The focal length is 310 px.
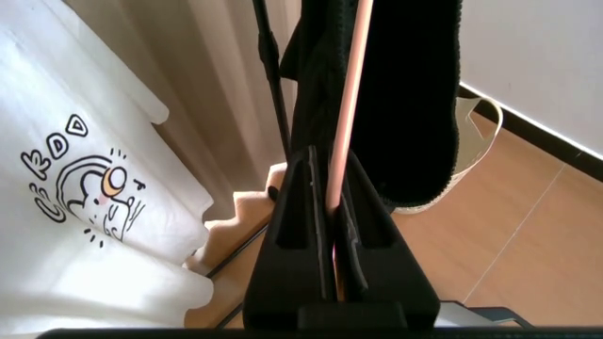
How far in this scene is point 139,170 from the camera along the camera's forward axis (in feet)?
1.849

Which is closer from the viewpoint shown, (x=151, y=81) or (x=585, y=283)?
(x=151, y=81)

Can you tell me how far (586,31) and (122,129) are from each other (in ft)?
4.215

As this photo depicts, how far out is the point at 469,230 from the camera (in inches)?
43.33

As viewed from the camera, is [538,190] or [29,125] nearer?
[29,125]

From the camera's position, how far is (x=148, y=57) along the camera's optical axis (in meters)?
0.663

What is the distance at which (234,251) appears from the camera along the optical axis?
3.731 ft

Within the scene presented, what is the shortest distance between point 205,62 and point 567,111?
48.63 inches

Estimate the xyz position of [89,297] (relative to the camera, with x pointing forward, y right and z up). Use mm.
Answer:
(426, -302, -185)

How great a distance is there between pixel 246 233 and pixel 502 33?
119.8 centimetres

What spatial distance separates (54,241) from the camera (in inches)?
13.97

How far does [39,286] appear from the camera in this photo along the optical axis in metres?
0.353

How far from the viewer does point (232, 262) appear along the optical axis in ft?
3.693

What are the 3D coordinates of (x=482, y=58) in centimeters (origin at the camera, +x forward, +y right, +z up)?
(121.9, 71.7, 43.0)

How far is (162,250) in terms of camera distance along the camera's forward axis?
69.1cm

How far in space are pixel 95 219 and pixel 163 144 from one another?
236 millimetres

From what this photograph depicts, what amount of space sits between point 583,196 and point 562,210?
0.106 meters

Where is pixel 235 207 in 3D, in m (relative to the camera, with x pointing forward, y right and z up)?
(1.235, -0.271, -0.164)

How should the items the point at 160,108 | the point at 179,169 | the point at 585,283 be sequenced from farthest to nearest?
the point at 585,283, the point at 179,169, the point at 160,108

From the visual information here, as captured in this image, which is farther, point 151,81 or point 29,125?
point 151,81

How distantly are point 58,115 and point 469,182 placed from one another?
4.171 ft

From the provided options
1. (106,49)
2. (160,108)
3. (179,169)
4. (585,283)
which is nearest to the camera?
(106,49)

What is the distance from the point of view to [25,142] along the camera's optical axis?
356 millimetres
